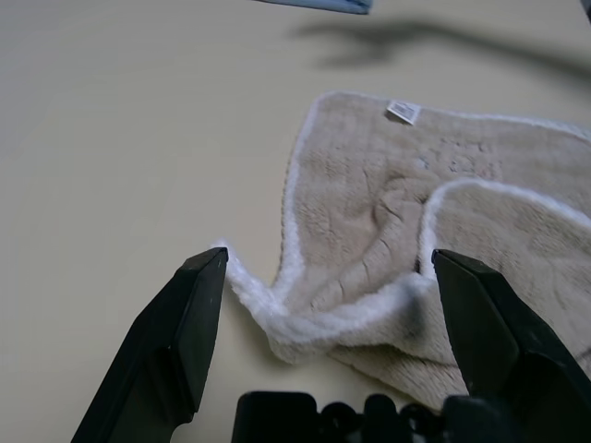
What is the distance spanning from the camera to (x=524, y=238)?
23.0cm

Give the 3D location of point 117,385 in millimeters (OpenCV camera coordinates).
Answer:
(-32, 29, 65)

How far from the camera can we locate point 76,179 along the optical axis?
0.251 m

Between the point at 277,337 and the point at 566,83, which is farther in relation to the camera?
the point at 566,83

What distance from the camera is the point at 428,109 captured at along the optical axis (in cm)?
33.1

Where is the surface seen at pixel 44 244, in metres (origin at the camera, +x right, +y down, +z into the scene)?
(-0.151, 0.010, 0.216)

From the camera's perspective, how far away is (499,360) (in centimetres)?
8.0

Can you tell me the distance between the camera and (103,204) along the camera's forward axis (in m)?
0.239

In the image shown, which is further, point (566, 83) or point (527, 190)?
point (566, 83)

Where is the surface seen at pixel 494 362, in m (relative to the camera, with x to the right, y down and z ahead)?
(0.045, 0.031, 0.082)

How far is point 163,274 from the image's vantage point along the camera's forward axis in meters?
0.204

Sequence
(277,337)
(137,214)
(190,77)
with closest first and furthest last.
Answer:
1. (277,337)
2. (137,214)
3. (190,77)

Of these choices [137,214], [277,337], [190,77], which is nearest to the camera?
[277,337]

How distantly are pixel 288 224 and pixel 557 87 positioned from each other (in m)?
0.340

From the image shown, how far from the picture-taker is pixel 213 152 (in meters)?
0.275

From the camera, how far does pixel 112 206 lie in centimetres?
23.8

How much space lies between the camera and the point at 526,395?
2.95 inches

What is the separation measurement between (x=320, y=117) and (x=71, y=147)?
194mm

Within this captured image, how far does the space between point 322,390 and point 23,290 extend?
168 mm

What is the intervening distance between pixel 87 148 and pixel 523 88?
0.408 m

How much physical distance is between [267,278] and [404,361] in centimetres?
8.3

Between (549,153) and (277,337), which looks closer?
(277,337)

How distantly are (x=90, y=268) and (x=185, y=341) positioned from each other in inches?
6.24
